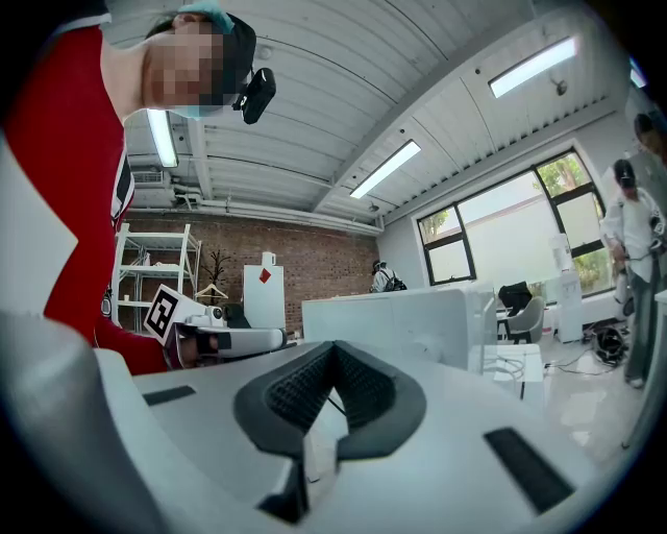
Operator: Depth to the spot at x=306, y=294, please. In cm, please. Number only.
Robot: 284.6
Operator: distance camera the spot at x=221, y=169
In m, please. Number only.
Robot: 1.784
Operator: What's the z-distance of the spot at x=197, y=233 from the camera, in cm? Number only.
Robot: 207.5
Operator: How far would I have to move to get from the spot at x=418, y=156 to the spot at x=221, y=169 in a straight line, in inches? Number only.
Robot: 114.3
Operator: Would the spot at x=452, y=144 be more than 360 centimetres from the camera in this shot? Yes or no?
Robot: No.
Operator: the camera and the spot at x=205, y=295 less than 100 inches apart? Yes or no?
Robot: Yes.
